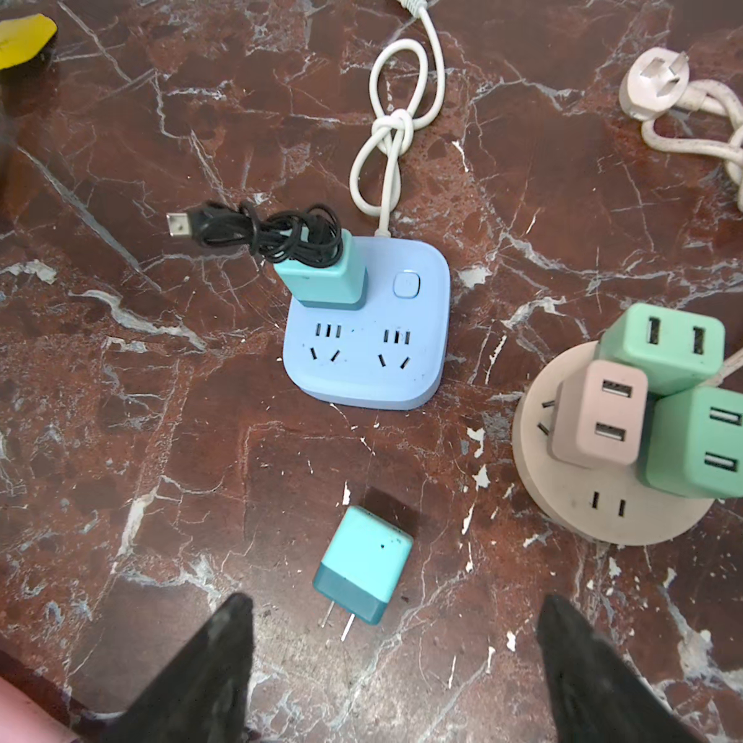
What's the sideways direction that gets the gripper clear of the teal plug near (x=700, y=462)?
left
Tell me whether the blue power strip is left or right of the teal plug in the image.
left
